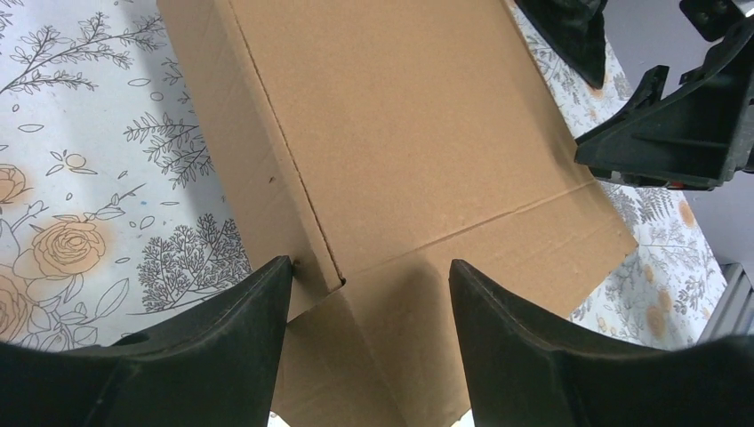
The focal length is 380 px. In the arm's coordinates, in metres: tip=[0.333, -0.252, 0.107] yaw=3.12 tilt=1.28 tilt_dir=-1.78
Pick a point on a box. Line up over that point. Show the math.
Box: at (391, 142)
Going straight down, the gripper lands at: (373, 265)
Offset right in the image ~ 0.009 m
Offset up in the image ~ 0.057 m
Image right, in the arm's axes = (cos(yaw), sin(yaw)) = (cos(3.12), sin(3.12)) = (-1.000, 0.022)
Image up, in the arm's axes = (-sin(yaw), cos(yaw)) = (-0.022, -1.000)
Move = offset right * image right + offset up * image up = 0.009 * (-1.000, 0.022) + 0.057 * (-0.022, -1.000) = (-0.010, -0.057) m
Target = tip + move = (0.333, -0.252) + (-0.010, -0.057) = (0.323, -0.309) m
Length of the move = sqrt((-0.010)**2 + (-0.057)**2) = 0.058 m
Lined up already (within 0.02 m)? 0.058 >= 0.02, so no
